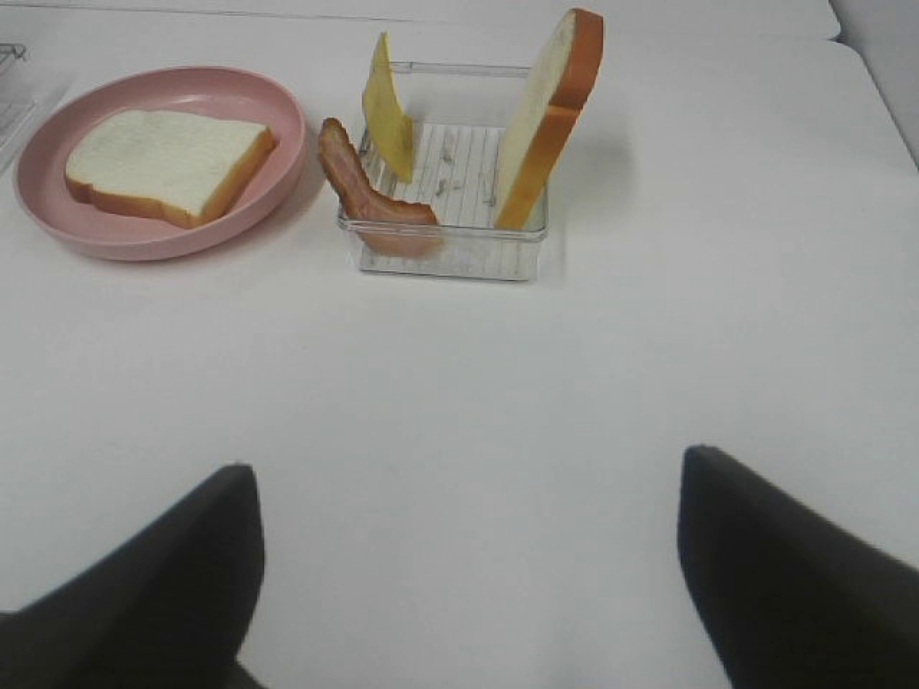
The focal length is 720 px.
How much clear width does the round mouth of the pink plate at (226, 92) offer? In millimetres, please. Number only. 197
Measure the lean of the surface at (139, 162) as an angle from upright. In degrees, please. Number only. 88
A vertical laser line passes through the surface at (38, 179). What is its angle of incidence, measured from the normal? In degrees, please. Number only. 55
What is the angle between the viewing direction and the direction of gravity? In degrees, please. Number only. 38
